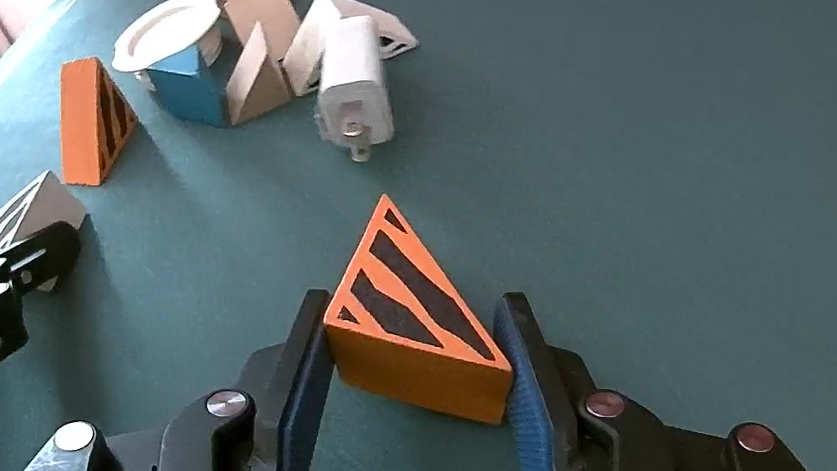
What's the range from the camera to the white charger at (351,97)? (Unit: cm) 17.3 cm.
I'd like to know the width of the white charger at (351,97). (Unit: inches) 0.9 in.
